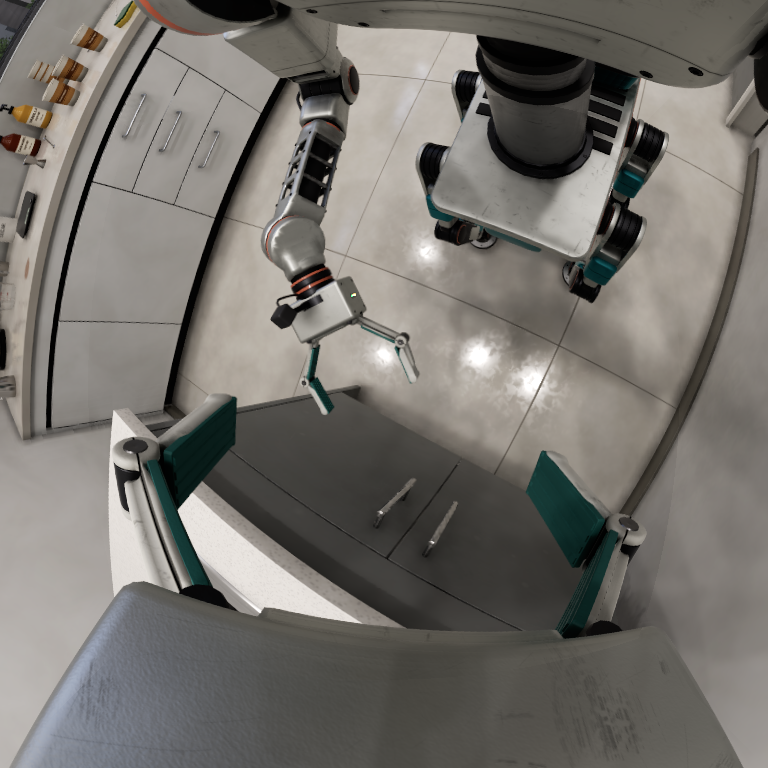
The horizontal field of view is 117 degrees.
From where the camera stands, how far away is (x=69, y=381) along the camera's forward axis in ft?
3.621

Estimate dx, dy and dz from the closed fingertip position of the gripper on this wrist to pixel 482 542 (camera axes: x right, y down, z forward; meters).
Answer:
(0.184, 0.271, 0.486)

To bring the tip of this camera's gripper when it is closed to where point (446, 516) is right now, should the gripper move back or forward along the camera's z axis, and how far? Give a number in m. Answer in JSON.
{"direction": "forward", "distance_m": 0.448}

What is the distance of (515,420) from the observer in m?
1.134

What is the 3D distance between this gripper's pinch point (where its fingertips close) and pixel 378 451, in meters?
0.718

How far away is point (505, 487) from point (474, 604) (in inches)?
20.51

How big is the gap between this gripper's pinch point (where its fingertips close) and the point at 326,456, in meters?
0.605

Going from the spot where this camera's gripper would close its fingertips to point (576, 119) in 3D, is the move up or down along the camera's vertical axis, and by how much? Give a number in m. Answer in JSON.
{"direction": "up", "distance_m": 0.404}

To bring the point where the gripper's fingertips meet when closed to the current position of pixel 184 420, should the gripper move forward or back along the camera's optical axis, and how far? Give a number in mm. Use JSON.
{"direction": "back", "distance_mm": 40}

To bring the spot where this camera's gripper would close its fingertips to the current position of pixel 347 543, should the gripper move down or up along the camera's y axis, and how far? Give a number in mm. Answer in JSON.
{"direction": "down", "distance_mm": 205}

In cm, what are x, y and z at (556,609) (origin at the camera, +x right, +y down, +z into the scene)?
(29.3, 38.3, 51.3)

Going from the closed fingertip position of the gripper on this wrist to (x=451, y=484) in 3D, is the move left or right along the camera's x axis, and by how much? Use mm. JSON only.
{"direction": "right", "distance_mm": 156}

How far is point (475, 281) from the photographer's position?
3.760 ft

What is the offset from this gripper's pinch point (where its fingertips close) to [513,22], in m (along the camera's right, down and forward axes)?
(0.103, -0.324, 0.022)

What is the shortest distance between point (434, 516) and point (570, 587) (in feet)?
1.019

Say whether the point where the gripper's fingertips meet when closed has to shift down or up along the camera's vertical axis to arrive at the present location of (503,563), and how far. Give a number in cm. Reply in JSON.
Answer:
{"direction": "down", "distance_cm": 29.6}

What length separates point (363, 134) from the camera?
124.3 cm

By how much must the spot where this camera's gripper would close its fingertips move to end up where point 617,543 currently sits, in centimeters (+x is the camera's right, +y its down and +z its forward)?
(7.6, 2.4, -6.8)

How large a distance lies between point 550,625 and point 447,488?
1.321 ft

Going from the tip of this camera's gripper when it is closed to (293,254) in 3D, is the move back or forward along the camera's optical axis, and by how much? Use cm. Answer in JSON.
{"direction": "forward", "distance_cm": 32.2}
